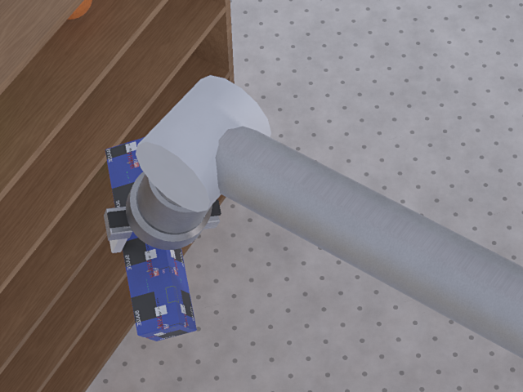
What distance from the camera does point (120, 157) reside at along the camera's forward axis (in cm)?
119.3

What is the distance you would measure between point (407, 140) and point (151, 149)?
1374 millimetres

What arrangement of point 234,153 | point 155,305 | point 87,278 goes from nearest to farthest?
point 234,153 < point 155,305 < point 87,278

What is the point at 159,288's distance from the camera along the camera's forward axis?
1.151 metres

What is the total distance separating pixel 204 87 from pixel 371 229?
0.178m

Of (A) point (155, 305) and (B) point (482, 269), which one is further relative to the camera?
(A) point (155, 305)

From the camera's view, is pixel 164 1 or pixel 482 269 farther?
pixel 164 1

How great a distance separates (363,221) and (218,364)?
118.5cm

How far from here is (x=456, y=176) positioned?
2.225 meters

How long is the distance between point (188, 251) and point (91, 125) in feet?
1.590

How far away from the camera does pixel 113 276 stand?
76.22 inches

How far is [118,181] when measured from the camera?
1.188m

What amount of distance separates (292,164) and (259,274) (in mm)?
1216

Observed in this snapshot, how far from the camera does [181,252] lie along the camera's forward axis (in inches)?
47.11

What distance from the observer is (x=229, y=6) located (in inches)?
72.62

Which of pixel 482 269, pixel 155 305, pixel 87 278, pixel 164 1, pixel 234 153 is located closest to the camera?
pixel 482 269

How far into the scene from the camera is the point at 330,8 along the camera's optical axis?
244.2cm

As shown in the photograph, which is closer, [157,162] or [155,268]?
[157,162]

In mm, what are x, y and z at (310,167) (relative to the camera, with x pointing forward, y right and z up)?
(917, 36, 20)

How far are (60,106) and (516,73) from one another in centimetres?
108.6

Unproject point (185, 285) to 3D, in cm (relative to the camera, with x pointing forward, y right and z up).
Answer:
(118.4, -7.1, -8.4)

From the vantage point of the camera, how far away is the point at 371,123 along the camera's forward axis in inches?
90.19

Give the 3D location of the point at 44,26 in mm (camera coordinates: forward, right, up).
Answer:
(1416, -243, 190)
